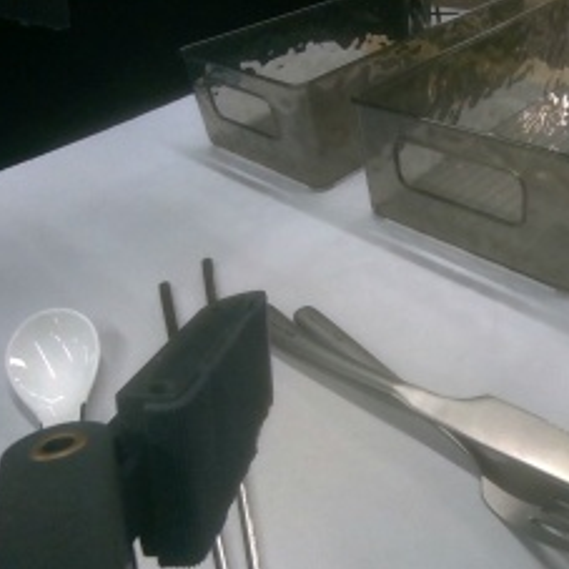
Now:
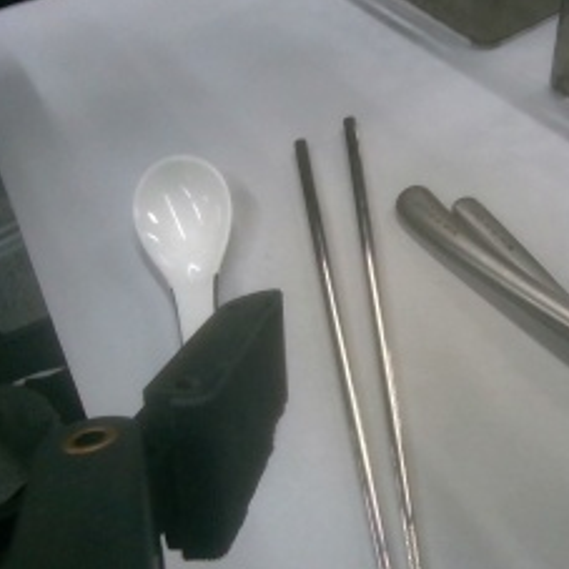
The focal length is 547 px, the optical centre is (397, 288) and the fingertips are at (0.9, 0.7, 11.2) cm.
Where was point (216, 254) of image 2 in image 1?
[85, 386]
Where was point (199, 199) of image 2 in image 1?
[68, 341]
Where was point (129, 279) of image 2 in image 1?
[0, 424]
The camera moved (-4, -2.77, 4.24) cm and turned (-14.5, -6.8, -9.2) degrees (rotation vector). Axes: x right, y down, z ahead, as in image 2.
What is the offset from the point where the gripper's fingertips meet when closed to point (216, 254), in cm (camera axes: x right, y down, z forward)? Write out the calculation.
Match in image 1: (85, 386)
Lens distortion: small
With the camera's turn undone = (85, 386) rotated by (14.5, 6.8, 9.2) degrees = (166, 202)
Parallax in y = 202 − 254 = -52 px
Pixels from centre = 202 − 288 = -86 px
Depth = (focal length × move down − pixels from centre × move ahead) ÷ parallax = (547 × (-2.77) − (-86) × 4.24) ÷ (-52) = (-1515.19 − (-364.64)) ÷ (-52) = -1150.55 ÷ (-52) = 22.1 cm
Right of the camera = (x − centre x) × depth ÷ focal length = (216 − 397) × 22.1 ÷ 547 = -7.3 cm
Down from the camera = (y − centre y) × depth ÷ focal length = (254 − 288) × 22.1 ÷ 547 = -1.4 cm
Offset = (right, down, depth) − fingertips = (-7.3, -1.4, 22.1) − (0.9, 0.7, 11.2) = (-8.2, -2.1, 10.9) cm
Is that point where the fingertips would close? no
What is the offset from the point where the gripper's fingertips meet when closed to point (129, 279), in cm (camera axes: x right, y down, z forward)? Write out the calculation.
Match in image 1: (0, 424)
Lens distortion: small
With the camera's turn undone = (0, 424) rotated by (14.5, 6.8, 9.2) degrees = (92, 225)
Parallax in y = 225 − 279 = -54 px
Pixels from centre = 225 − 288 = -63 px
Depth = (focal length × move down − pixels from centre × move ahead) ÷ parallax = (547 × (-2.77) − (-63) × 4.24) ÷ (-54) = (-1515.19 − (-267.12)) ÷ (-54) = -1248.07 ÷ (-54) = 23.1 cm
Right of the camera = (x − centre x) × depth ÷ focal length = (129 − 397) × 23.1 ÷ 547 = -11.3 cm
Down from the camera = (y − centre y) × depth ÷ focal length = (279 − 288) × 23.1 ÷ 547 = -0.4 cm
Offset = (right, down, depth) − fingertips = (-11.3, -0.4, 23.1) − (0.9, 0.7, 11.2) = (-12.2, -1.1, 11.9) cm
Is that point where the fingertips would close? no
